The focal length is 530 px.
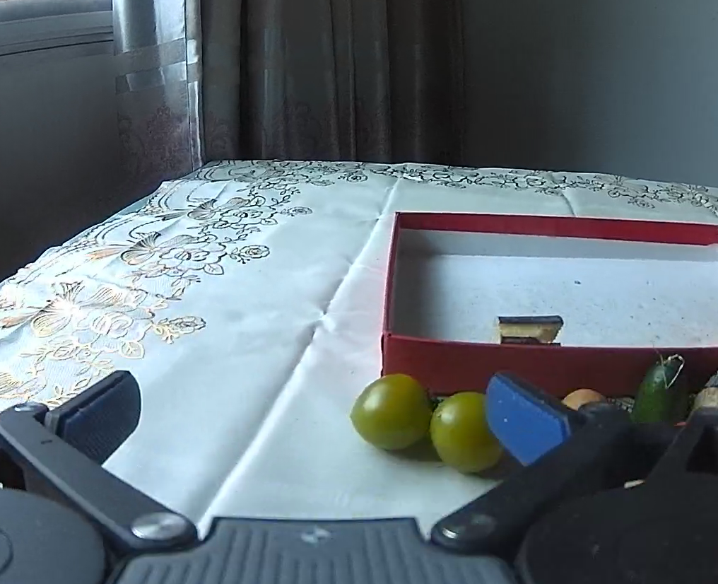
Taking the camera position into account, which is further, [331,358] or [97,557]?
[331,358]

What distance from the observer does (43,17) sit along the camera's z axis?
636mm

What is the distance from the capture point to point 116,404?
0.121 meters

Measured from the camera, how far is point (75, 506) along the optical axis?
66 mm

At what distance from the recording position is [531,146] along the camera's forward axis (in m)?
1.280

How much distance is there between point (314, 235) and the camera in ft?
1.539

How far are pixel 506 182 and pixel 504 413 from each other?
1.780 feet

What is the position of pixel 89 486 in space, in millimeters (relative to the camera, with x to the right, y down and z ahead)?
(-40, 31, 69)

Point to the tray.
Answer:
[598, 363]

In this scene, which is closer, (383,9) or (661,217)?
(661,217)

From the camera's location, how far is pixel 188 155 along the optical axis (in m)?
0.752

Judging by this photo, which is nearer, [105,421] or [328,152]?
[105,421]

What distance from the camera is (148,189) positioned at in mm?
788

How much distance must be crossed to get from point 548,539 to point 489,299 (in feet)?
0.987

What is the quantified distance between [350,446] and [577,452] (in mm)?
163

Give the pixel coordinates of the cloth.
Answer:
[217,338]

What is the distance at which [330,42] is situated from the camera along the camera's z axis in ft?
2.909

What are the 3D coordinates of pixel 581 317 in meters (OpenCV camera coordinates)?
(0.149, 0.019, 0.330)
